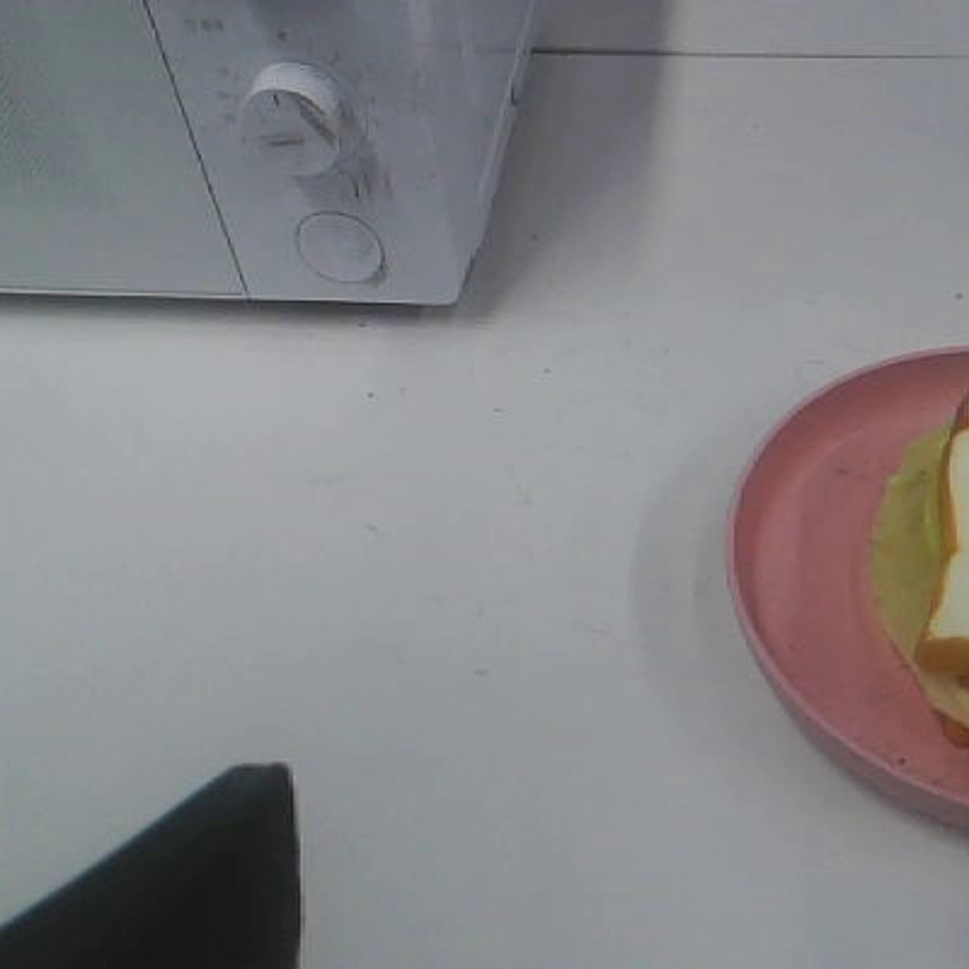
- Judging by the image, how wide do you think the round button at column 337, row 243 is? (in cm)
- around 3.5 centimeters
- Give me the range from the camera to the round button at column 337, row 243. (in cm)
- around 50.5 centimeters
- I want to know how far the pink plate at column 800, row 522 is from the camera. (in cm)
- around 45.7 centimeters
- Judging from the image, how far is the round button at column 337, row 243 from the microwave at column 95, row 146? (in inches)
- around 3.8 inches
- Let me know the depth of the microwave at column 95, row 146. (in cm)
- around 47.7 centimeters
